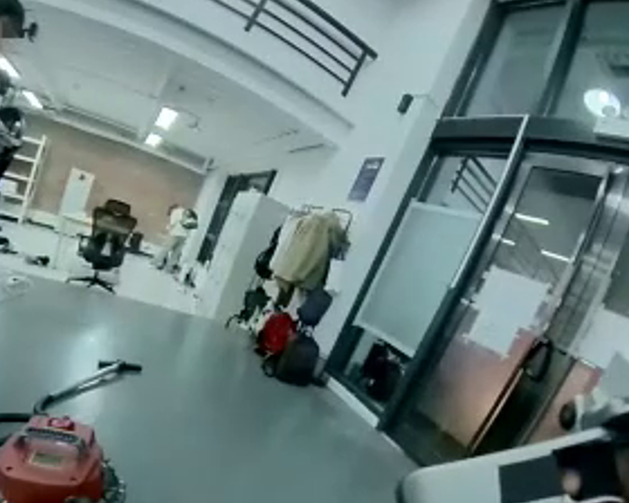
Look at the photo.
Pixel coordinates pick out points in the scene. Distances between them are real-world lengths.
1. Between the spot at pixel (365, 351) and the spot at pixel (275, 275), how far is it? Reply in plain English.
Roughly 1.09 m in a straight line.
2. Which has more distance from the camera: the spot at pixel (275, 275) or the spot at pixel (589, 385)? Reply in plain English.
The spot at pixel (275, 275) is more distant.
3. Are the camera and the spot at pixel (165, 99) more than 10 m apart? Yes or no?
No.
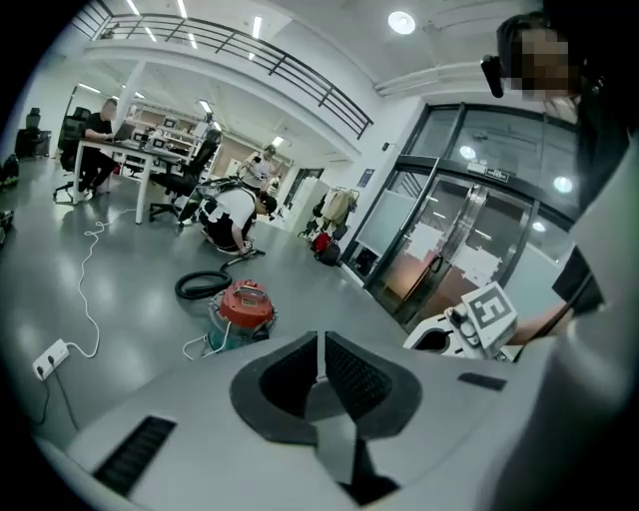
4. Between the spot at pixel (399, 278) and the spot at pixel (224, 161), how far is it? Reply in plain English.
Roughly 8.41 m in a straight line.
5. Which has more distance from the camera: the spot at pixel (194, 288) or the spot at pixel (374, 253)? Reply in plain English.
The spot at pixel (374, 253) is more distant.
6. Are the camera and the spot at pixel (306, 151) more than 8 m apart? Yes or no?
No.
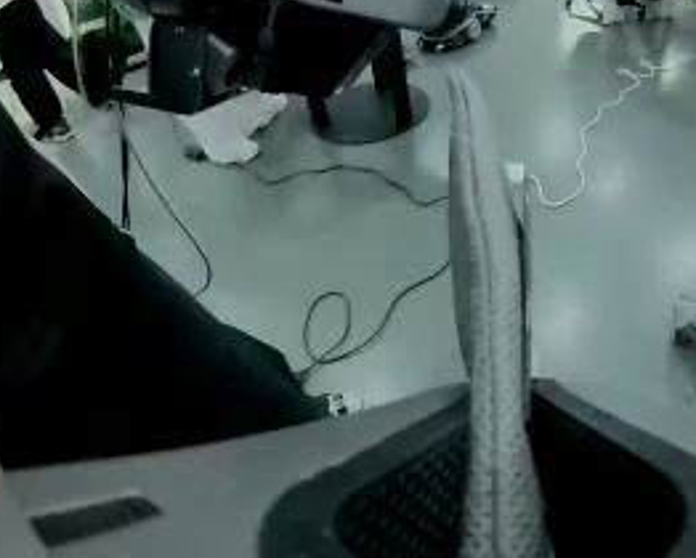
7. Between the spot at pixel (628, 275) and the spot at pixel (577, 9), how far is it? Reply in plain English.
Roughly 2.67 m in a straight line.
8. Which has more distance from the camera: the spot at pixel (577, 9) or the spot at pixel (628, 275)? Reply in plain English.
The spot at pixel (577, 9) is more distant.
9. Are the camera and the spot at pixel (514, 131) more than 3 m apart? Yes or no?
No.
